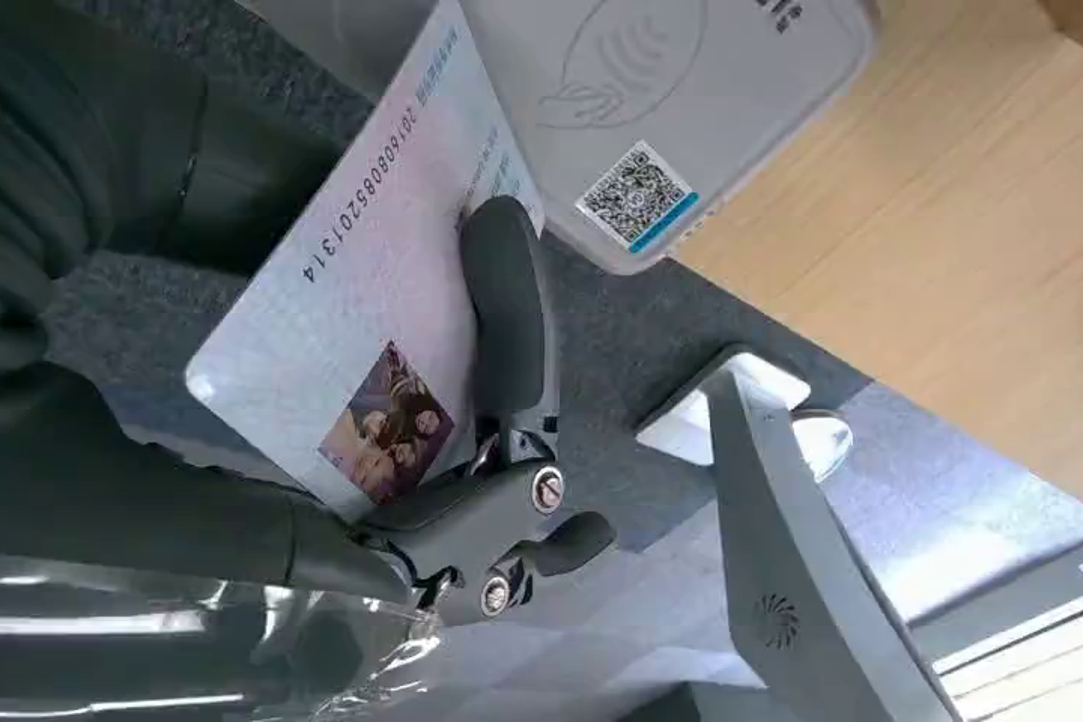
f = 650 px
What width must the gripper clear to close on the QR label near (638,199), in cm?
2.2 cm
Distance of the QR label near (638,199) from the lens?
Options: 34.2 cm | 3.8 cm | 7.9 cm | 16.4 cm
16.4 cm
